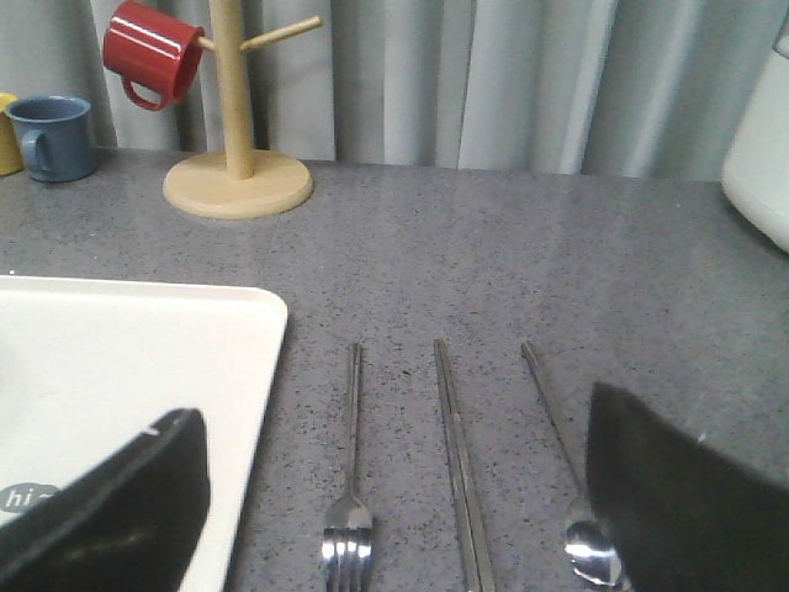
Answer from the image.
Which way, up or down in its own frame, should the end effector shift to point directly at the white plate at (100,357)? down
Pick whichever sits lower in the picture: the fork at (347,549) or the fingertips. the fork at (347,549)
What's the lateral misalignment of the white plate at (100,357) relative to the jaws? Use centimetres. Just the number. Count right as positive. -20
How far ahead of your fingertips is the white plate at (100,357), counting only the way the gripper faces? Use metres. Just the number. 0.27
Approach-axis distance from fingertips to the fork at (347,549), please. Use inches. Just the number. 5
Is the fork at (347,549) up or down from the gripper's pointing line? down
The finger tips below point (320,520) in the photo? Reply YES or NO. NO
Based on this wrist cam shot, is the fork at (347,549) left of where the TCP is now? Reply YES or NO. YES
